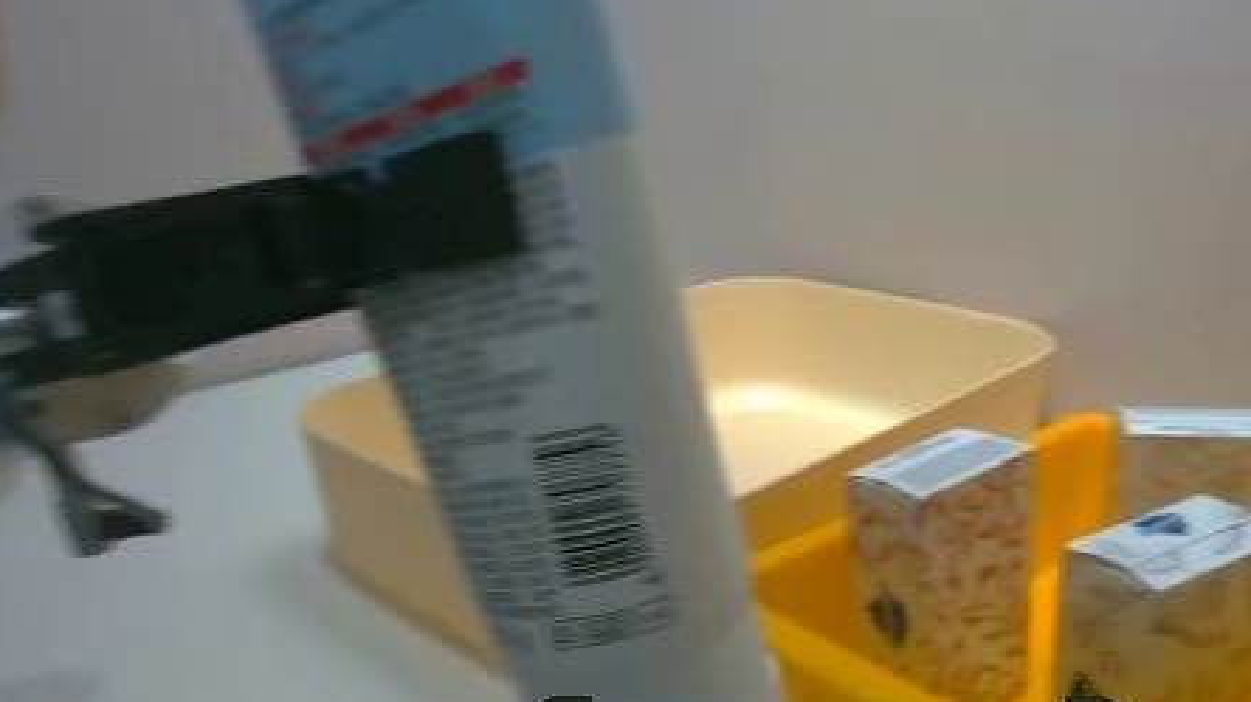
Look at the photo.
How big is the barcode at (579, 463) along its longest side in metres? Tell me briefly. Best guess, 0.027 m.
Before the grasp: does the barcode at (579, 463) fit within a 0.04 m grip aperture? Yes
